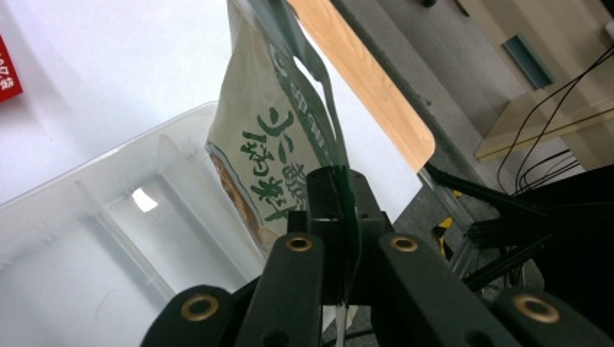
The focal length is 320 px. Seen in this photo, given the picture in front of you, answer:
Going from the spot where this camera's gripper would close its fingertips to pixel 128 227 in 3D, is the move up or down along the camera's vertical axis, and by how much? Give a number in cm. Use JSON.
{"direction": "down", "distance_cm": 2.8}

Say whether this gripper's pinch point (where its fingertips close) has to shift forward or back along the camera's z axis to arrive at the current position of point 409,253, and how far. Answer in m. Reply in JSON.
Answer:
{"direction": "back", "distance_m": 0.045}

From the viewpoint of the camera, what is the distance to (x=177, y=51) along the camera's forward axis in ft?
0.875

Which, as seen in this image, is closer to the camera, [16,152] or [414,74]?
[16,152]

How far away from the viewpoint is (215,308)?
56mm

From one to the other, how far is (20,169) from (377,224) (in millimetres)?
230

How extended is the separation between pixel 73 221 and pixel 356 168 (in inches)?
9.20

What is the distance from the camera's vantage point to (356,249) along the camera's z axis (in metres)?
0.077

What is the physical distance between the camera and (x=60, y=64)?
22.4 cm

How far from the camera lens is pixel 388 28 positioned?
140.1 cm

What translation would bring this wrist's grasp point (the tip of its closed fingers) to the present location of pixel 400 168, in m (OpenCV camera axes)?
(0.094, -0.014, 0.230)

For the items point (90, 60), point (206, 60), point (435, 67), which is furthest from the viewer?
point (435, 67)

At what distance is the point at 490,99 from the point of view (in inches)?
62.49

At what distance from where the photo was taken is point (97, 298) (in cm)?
19.4

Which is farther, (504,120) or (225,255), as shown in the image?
(504,120)

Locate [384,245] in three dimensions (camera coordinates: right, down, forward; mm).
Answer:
(18, 16, 71)

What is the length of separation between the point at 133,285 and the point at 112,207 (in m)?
0.054

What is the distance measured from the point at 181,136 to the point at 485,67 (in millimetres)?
1862

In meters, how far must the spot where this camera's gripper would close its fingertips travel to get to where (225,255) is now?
0.150

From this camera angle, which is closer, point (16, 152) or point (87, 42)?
point (16, 152)

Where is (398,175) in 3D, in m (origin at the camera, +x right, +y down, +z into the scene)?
(0.100, 0.002, 0.338)

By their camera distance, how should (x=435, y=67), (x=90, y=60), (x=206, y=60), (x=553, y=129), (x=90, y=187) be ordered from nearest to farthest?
(x=90, y=187) → (x=90, y=60) → (x=206, y=60) → (x=553, y=129) → (x=435, y=67)

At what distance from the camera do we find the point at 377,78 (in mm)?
395

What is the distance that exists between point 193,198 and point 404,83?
50.32 inches

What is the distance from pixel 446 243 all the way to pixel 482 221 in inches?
6.34

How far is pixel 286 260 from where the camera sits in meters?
0.066

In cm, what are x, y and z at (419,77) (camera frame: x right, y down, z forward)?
(50.5, -43.1, 139.1)
